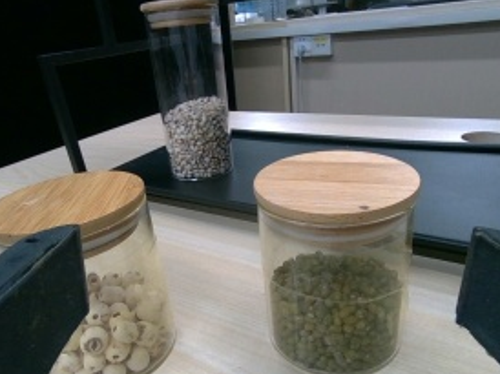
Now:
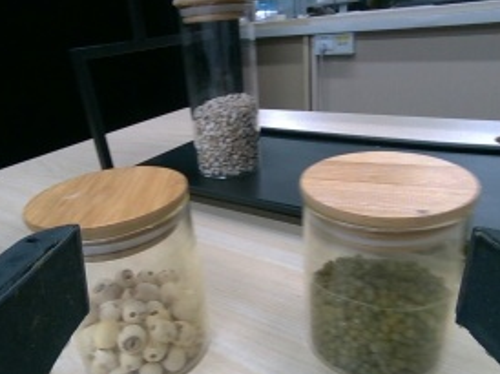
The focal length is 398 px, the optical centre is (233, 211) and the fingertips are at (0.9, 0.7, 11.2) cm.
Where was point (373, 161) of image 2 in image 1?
[325, 160]
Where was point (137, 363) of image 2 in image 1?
[100, 365]
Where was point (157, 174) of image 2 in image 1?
[116, 178]
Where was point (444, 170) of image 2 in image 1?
[390, 167]
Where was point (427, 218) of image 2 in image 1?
[370, 213]
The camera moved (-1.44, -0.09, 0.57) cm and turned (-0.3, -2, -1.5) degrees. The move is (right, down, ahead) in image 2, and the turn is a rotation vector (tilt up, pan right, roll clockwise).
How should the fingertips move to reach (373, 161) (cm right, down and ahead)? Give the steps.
Match in image 1: (325, 160)
Lens distortion: small
With the camera's turn undone = (325, 160) rotated by (0.3, 2, 1.5) degrees = (341, 160)
Parallax in x = 341 - 373 = -32 px
Pixels from centre = 341 - 233 = 108 px
Depth = (focal length × move right - pixels from centre × move ahead) / parallax = (398 × (-1.44) - 108 × 0.57) / (-32) = (-573.12 - 61.56) / (-32) = -634.68 / (-32) = 19.8 cm
Right of the camera = (x - centre x) × depth / focal length = (373 - 233) × 19.8 / 398 = 7.0 cm
Down from the camera = (y - centre y) × depth / focal length = (161 - 211) × 19.8 / 398 = -2.5 cm
Offset = (right, down, depth) - fingertips = (7.0, -2.5, 19.8) - (0.9, 0.7, 11.2) = (6.1, -3.2, 8.6) cm
Between the fingers? no
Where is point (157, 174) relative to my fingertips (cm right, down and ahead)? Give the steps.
Match in image 1: (116, 178)
Lens distortion: small
With the camera's turn undone = (116, 178) rotated by (0.3, 2, 1.5) degrees = (132, 173)
Parallax in x = 132 - 157 = -25 px
Pixels from centre = 132 - 233 = -101 px
Depth = (focal length × move right - pixels from centre × move ahead) / parallax = (398 × (-1.44) - (-101) × 0.57) / (-25) = (-573.12 - (-57.57)) / (-25) = -515.55 / (-25) = 20.6 cm
Right of the camera = (x - centre x) × depth / focal length = (157 - 233) × 20.6 / 398 = -3.9 cm
Down from the camera = (y - centre y) × depth / focal length = (174 - 211) × 20.6 / 398 = -1.9 cm
Offset = (right, down, depth) - fingertips = (-3.9, -1.9, 20.6) - (0.9, 0.7, 11.2) = (-4.8, -2.6, 9.4) cm
Between the fingers? no
